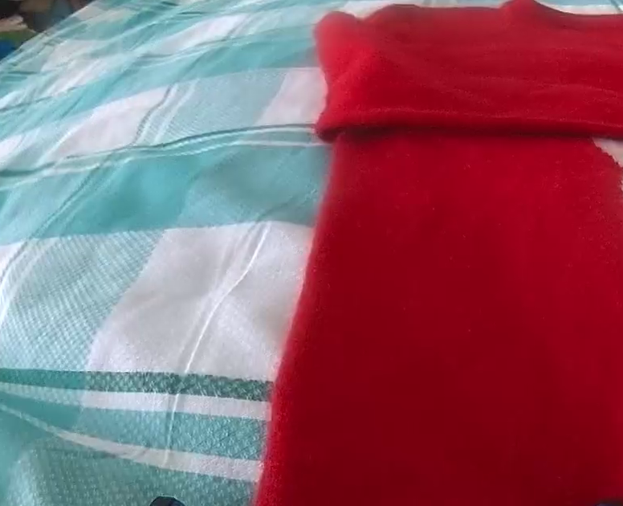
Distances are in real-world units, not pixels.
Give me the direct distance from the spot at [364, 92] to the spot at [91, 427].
187 mm
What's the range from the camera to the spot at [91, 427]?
138 mm
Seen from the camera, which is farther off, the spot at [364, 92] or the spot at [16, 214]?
the spot at [16, 214]
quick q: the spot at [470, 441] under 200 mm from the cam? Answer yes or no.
yes
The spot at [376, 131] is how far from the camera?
230 mm
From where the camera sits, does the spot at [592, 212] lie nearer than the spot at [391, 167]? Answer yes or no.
yes
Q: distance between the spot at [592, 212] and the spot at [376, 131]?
108 mm
